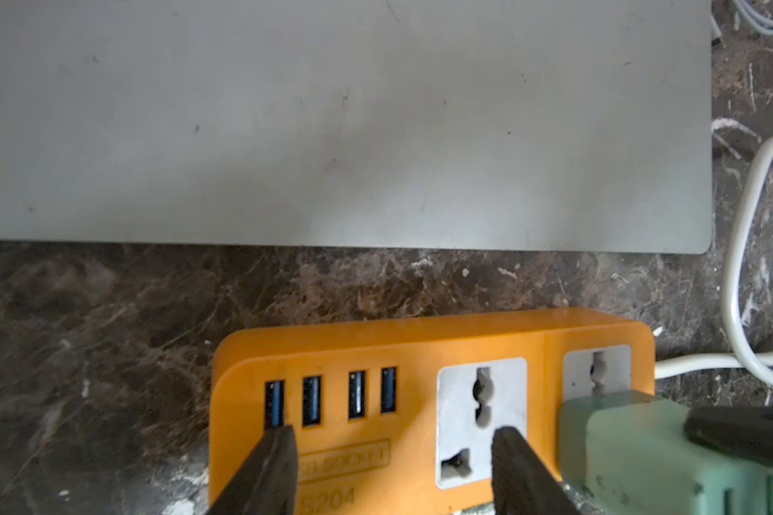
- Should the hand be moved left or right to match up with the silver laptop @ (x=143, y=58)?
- Relative to the end effector, the silver laptop @ (x=143, y=58) falls on the left.
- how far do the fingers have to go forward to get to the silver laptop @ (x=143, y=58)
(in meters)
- The remaining forward travel before the fingers are even with the silver laptop @ (x=143, y=58) is 0.049 m.
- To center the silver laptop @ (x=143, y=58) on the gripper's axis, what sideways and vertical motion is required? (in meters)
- To center the silver laptop @ (x=143, y=58) on the tool axis, the gripper moves 0.065 m left and 0.079 m up.
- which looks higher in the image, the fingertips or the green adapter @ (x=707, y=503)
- In the image, the fingertips appear higher than the green adapter @ (x=707, y=503).
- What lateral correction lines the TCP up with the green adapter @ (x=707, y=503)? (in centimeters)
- The lateral move that lines the hand up with the green adapter @ (x=707, y=503) is 7.6 cm right.
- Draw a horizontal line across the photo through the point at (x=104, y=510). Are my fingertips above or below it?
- The fingertips appear above the point at (x=104, y=510) in the photo.
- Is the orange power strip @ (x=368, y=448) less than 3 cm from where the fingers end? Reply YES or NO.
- YES.
